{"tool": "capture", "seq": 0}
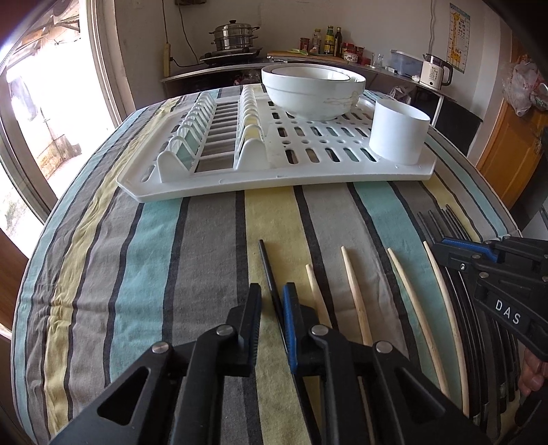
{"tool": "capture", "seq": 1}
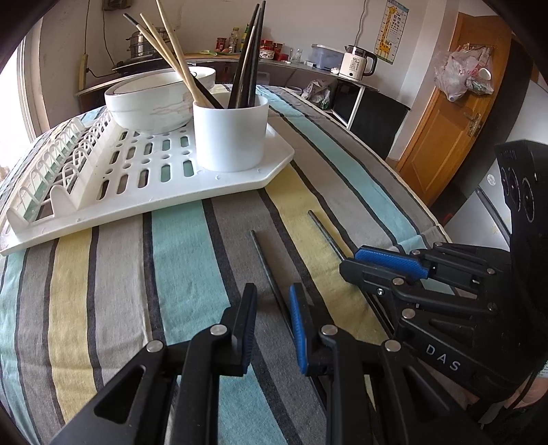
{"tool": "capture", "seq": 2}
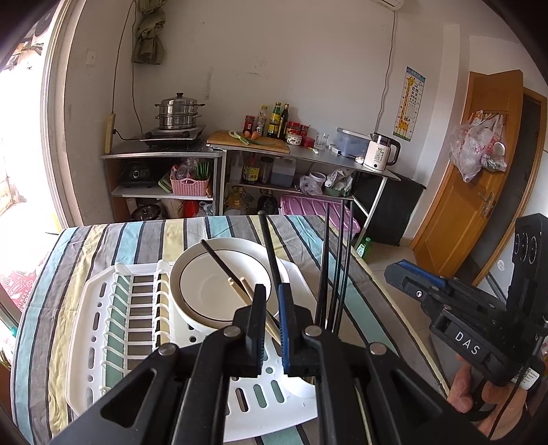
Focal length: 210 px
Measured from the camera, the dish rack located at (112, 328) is 21.6 centimetres away.
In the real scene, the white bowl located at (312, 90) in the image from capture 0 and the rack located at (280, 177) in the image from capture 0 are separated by 13.2 centimetres, point to point.
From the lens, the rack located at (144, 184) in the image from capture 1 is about 16.2 centimetres away.
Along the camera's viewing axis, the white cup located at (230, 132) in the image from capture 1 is 14.9 centimetres out.
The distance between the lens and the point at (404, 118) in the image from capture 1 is 138.7 centimetres.
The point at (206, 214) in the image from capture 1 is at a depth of 16.0 centimetres.
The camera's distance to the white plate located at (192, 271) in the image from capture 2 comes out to 26.4 centimetres.
